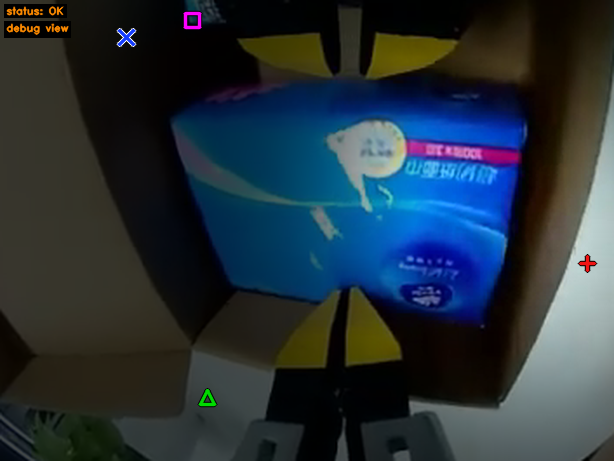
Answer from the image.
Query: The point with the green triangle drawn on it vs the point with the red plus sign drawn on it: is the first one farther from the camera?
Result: Yep
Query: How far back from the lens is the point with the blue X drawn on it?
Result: 11.5 centimeters
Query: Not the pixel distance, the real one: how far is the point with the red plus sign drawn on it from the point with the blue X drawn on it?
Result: 24.9 centimeters
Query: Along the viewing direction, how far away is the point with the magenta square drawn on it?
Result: 11.5 centimeters
